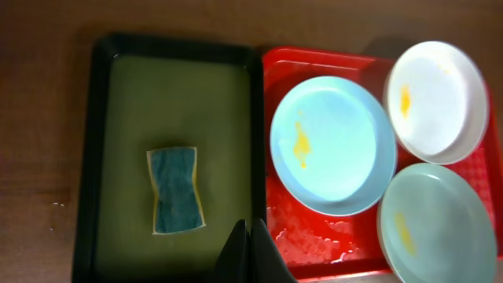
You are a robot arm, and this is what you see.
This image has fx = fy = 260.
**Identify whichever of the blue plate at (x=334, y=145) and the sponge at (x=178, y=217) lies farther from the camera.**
The blue plate is deeper.

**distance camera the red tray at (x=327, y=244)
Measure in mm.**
It's 336 mm away.

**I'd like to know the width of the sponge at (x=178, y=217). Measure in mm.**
About 44 mm.

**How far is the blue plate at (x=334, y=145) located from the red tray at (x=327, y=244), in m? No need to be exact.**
They're about 0.13 m apart.

